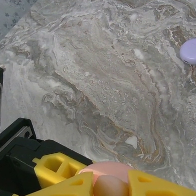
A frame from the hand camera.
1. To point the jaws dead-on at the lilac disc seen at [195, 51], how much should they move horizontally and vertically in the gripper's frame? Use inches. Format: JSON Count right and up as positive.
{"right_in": 5.8, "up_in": 0.6}
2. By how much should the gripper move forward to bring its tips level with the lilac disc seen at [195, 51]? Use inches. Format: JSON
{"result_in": 10.6}
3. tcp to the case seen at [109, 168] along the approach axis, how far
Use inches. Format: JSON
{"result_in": 0.6}
